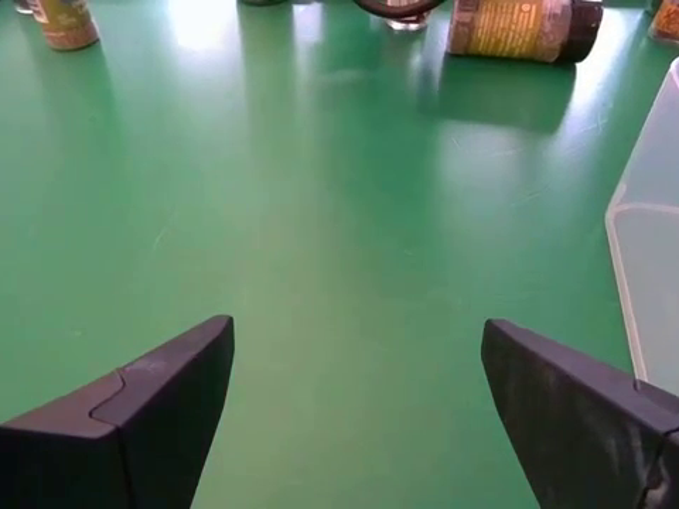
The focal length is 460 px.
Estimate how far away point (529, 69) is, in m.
0.354
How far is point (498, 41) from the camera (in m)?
0.347
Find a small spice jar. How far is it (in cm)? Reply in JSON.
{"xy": [542, 30], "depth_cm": 33.5}
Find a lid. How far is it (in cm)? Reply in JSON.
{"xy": [583, 33], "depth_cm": 33.0}
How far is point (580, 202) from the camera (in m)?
0.256
